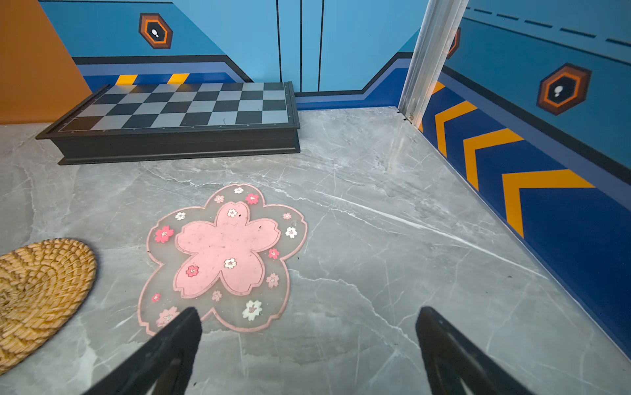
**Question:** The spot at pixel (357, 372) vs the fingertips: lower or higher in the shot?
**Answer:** Lower.

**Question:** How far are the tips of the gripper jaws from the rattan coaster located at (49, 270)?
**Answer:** Approximately 24 centimetres.

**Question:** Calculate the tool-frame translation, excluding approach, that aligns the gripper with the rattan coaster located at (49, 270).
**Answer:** 22 centimetres left, 5 centimetres down.

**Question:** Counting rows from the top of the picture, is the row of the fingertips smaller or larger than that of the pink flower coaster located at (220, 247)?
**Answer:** Larger.

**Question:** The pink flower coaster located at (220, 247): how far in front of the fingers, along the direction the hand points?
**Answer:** Approximately 10 centimetres.

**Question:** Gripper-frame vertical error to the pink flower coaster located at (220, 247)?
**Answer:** 5 centimetres down.

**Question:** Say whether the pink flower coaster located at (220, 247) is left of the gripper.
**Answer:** Yes.

